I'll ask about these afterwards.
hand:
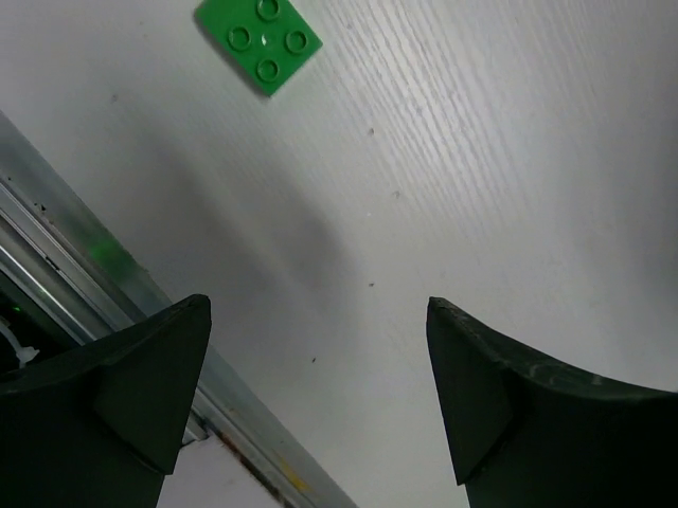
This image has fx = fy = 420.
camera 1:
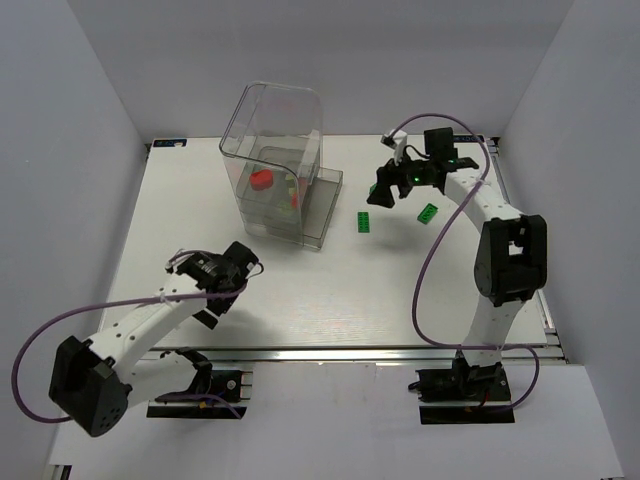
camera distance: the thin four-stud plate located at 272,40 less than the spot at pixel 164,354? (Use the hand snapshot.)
No.

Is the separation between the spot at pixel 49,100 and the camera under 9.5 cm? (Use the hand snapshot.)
No.

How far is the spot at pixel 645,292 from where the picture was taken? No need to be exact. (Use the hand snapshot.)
25 cm.

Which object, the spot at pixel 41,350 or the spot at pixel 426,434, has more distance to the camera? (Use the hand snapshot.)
The spot at pixel 426,434.

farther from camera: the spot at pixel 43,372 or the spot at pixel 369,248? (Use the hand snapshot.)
The spot at pixel 369,248.

